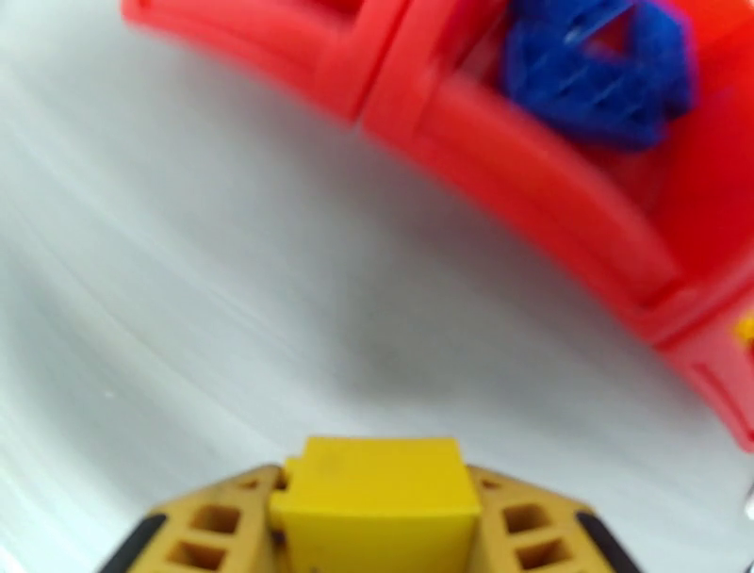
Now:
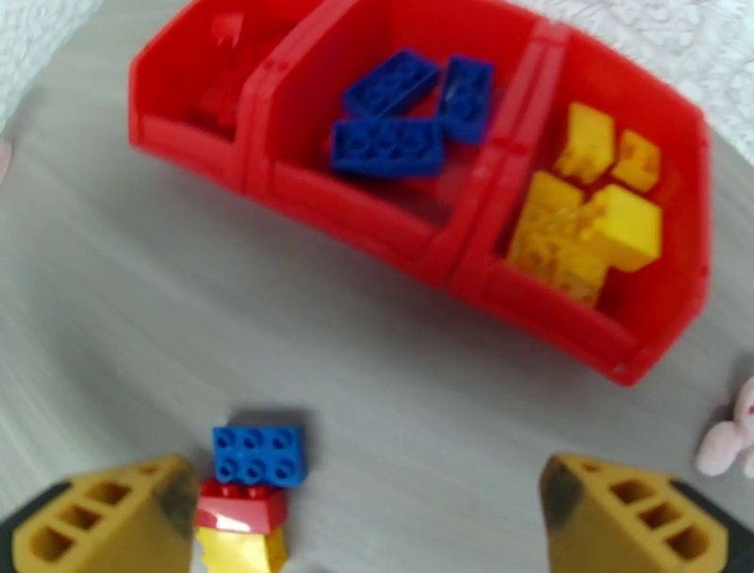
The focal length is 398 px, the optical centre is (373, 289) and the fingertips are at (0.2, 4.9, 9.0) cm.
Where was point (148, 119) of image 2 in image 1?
out of view
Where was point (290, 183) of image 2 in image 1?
[464, 121]
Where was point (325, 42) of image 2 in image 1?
out of view
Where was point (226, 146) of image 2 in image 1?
[328, 30]
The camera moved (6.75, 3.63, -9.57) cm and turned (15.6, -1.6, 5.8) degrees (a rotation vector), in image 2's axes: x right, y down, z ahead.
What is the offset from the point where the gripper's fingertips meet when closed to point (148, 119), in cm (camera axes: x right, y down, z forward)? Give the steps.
Match in image 1: out of view, so can't triangulate
Depth: about 21.5 cm
Right of the camera: about -15.3 cm
Down from the camera: about -11.5 cm
Offset = (right, down, depth) - fingertips = (-15.3, -11.5, 21.5) - (0.2, 4.9, 9.0) = (-15.5, -16.4, 12.5) cm
Would closing now pinch that exact spot? no
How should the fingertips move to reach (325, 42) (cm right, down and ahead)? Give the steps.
Match in image 1: out of view, so can't triangulate
Depth: about 18.3 cm
Right of the camera: about -2.6 cm
Down from the camera: about -13.5 cm
Offset = (right, down, depth) - fingertips = (-2.6, -13.5, 18.3) - (0.2, 4.9, 9.0) = (-2.8, -18.4, 9.3) cm
Would closing now pinch that exact spot? no
